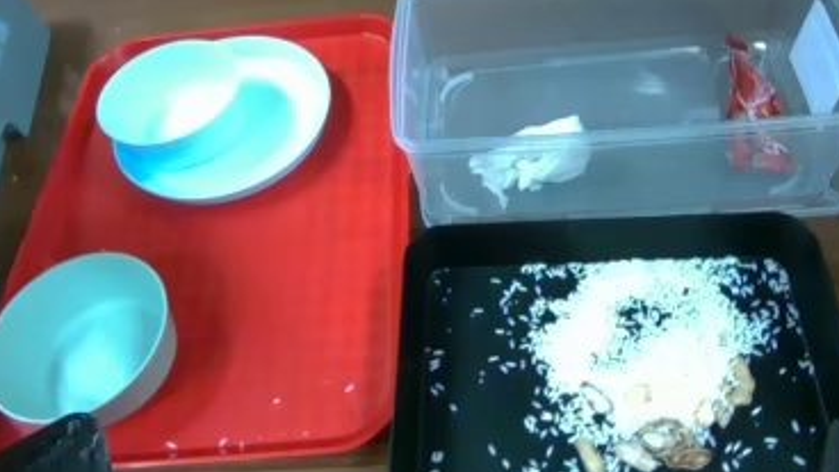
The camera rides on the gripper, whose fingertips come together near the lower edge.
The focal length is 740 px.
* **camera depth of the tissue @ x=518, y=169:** 51 cm.
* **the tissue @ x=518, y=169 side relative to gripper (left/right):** Right.
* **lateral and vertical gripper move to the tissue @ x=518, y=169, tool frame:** 4 cm right and 13 cm down.
